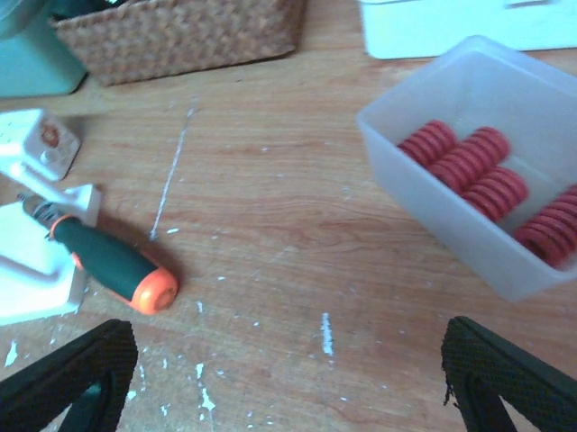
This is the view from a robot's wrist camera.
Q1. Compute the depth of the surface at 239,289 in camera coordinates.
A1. Approximately 262 mm.

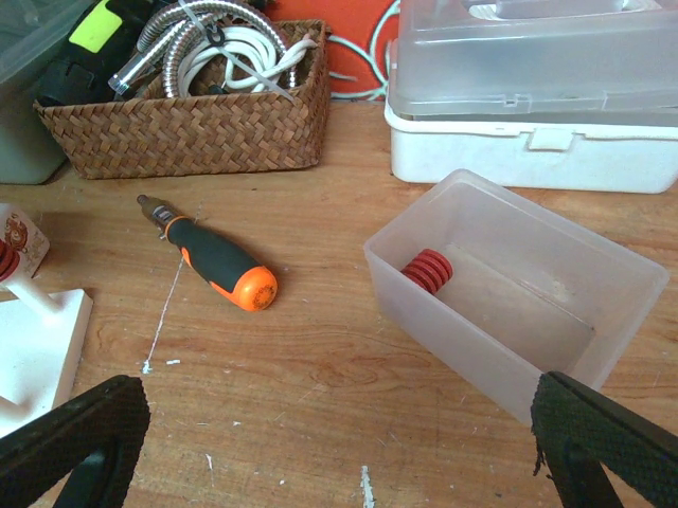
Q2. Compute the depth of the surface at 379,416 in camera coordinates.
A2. Approximately 260 mm.

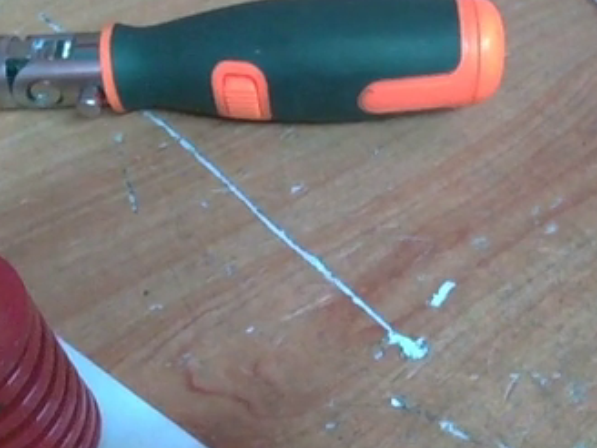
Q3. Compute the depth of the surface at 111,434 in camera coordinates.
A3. Approximately 154 mm.

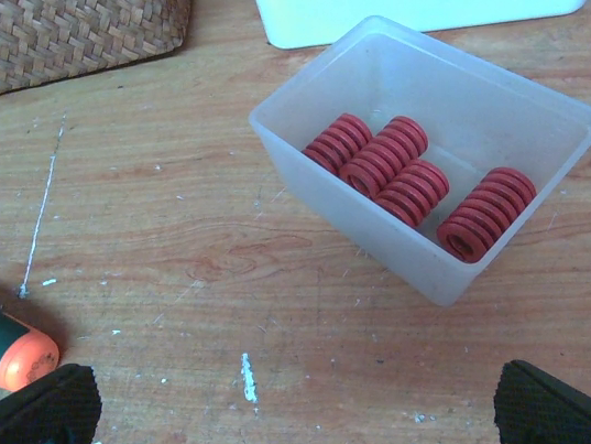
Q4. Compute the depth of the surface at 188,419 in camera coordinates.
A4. Approximately 228 mm.

